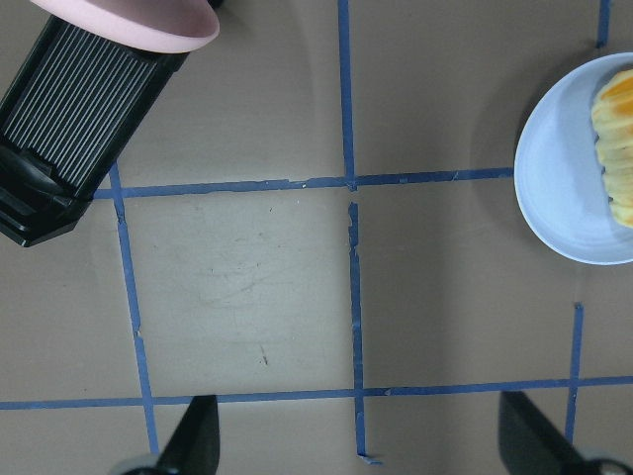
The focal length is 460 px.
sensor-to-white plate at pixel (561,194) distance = 0.460 m
